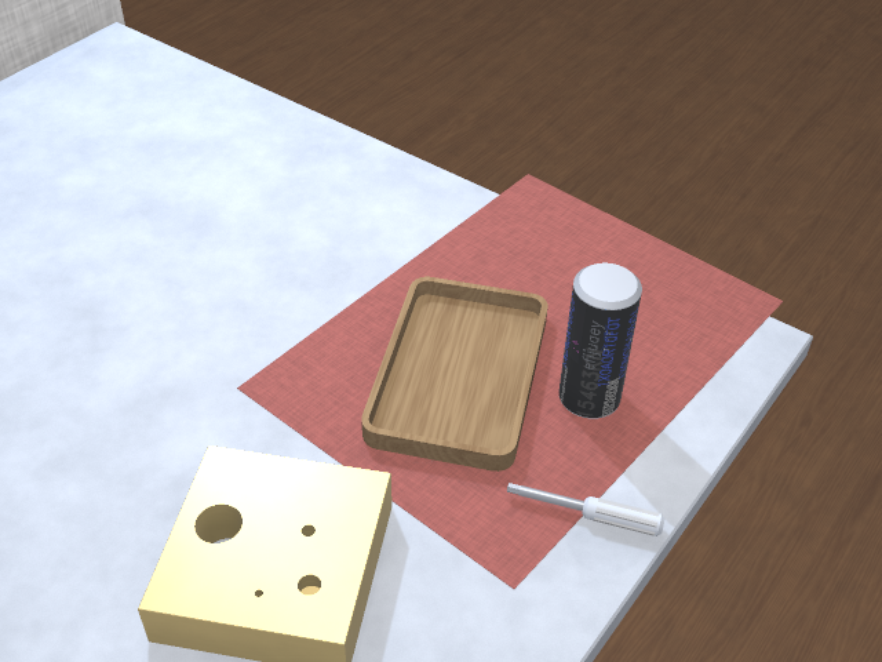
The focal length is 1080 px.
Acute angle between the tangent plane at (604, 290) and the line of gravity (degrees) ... 90
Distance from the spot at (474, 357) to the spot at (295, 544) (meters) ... 0.264
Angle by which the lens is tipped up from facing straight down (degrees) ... 46
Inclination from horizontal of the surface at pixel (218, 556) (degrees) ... 0
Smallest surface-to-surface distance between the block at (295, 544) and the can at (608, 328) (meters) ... 0.175
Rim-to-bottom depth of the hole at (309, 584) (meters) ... 0.014
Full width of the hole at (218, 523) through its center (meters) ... 0.034
